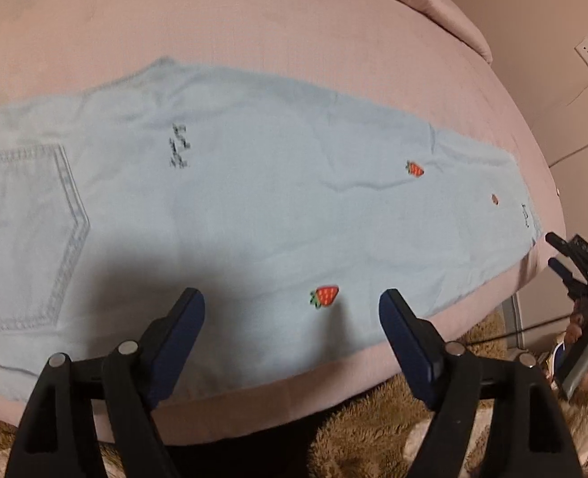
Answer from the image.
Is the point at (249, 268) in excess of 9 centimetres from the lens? Yes.
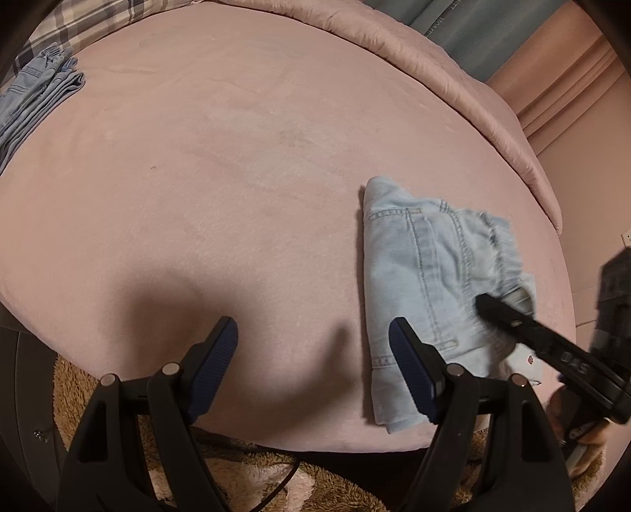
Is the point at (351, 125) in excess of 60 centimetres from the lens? No.
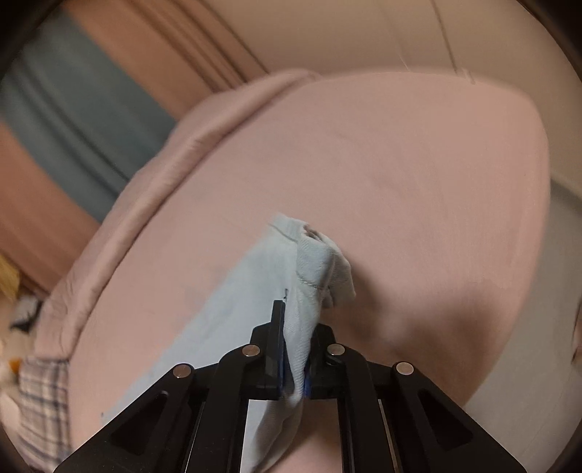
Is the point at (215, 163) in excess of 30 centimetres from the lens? Yes.
